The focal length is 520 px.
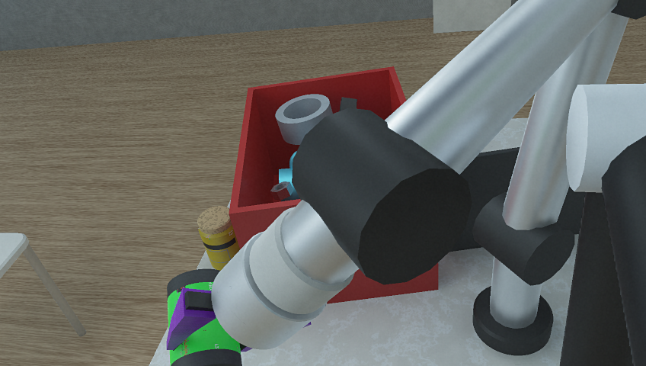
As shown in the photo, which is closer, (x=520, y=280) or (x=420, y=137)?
(x=420, y=137)

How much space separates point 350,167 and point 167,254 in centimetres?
192.6

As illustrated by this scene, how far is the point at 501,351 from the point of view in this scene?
75.0cm

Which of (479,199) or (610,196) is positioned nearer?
(610,196)

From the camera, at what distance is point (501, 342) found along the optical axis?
74.0 centimetres

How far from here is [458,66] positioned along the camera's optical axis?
38.3 centimetres

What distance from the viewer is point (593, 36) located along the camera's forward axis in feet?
1.69

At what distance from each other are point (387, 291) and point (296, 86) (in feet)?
1.48

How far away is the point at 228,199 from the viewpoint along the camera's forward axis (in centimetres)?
234.8

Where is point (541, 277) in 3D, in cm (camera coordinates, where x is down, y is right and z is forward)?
(12.1, 27.8, 66.3)

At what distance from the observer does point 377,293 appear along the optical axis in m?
0.86

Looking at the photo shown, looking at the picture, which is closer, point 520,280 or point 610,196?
point 610,196

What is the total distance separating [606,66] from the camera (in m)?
0.53

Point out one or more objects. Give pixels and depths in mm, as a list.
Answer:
- nut (282,191): 875 mm
- jar (218,235): 910 mm

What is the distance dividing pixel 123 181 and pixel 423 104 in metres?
2.47

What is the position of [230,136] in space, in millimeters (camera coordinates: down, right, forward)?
(-251, -497, 2794)

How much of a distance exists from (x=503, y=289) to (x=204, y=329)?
1.386 ft

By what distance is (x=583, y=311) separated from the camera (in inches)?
14.69
